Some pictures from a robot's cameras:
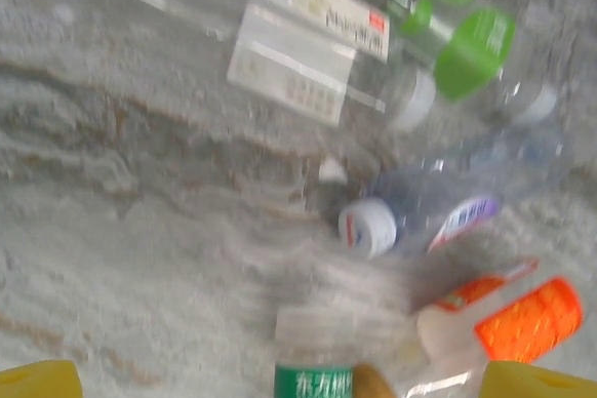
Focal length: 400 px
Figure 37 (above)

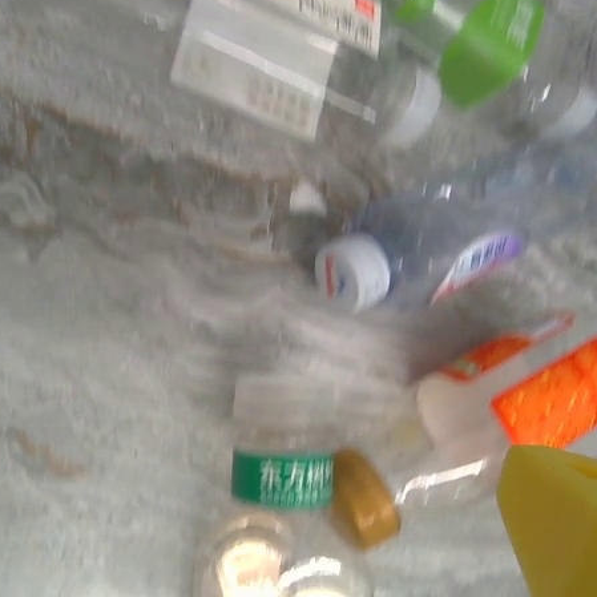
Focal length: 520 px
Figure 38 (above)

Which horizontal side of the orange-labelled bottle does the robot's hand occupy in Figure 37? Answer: left
